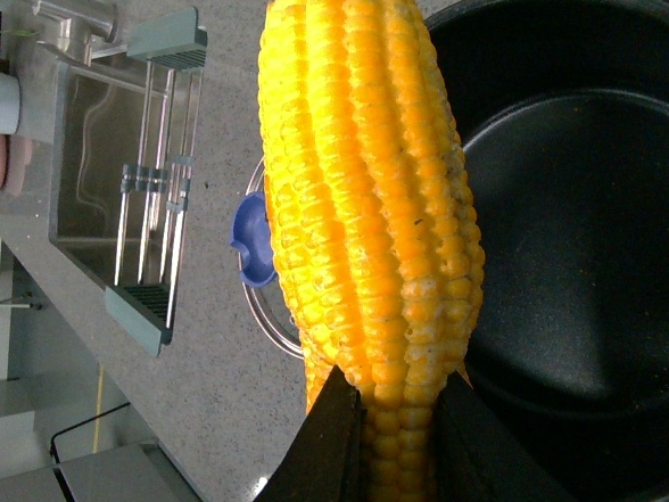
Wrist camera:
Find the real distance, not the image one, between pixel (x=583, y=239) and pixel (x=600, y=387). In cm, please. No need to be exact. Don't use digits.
six centimetres

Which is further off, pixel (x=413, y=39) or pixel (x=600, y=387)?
pixel (x=600, y=387)

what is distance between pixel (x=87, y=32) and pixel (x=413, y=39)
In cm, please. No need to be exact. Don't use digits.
sixty-eight centimetres

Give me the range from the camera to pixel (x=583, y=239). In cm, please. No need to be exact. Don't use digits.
nineteen centimetres

